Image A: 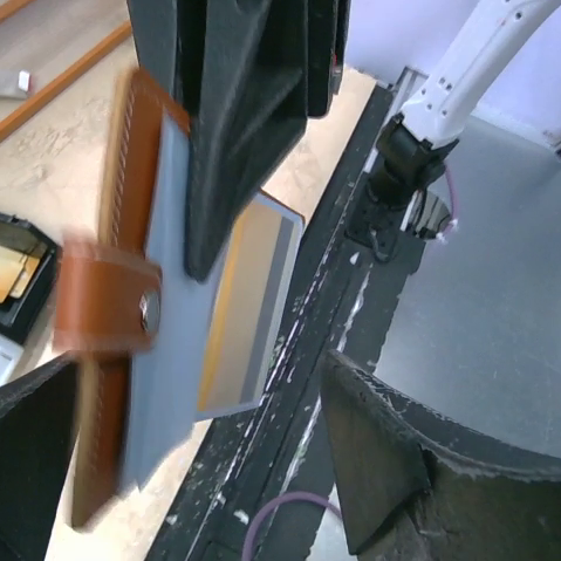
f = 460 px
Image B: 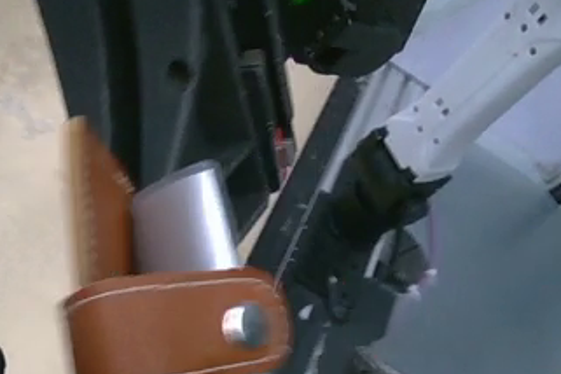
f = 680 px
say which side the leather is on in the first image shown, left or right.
left
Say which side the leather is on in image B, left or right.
left
